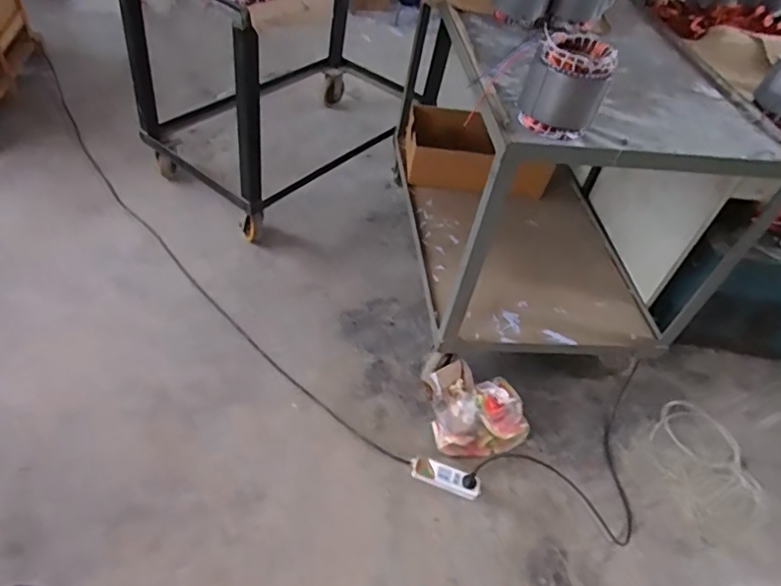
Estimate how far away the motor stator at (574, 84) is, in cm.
116.3
